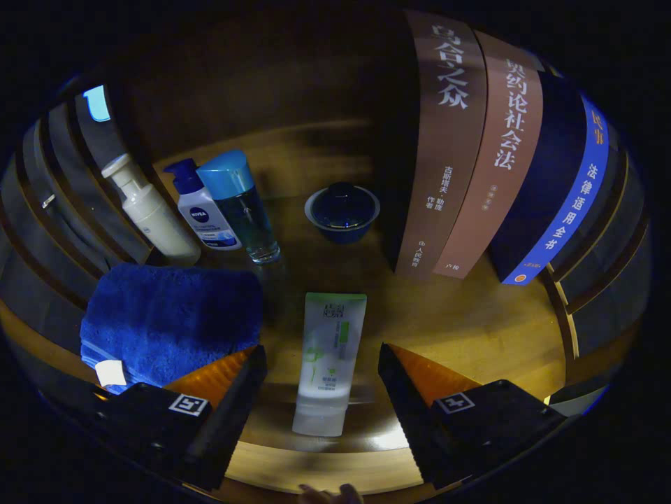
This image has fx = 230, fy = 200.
| estimated depth of the dark bowl at pixel x=342, y=212 | 0.213 metres |
| straight-line distance the spot at x=184, y=265 to the dark bowl at pixel x=342, y=212 | 0.208 metres |
| the blue towel at pixel x=172, y=318 distance from lens | 0.135 metres |
| lens-to-white lotion bottle at pixel x=203, y=210 distance | 0.201 metres |
| far object the pump bottle at pixel x=151, y=210 vs the spot at x=314, y=110 | the spot at x=314, y=110 |
| closer one (the spot at x=489, y=221, the white-and-green tube at pixel x=329, y=360) | the spot at x=489, y=221 |
| nearer of the spot at x=244, y=297 and the spot at x=283, y=192 | the spot at x=244, y=297 |
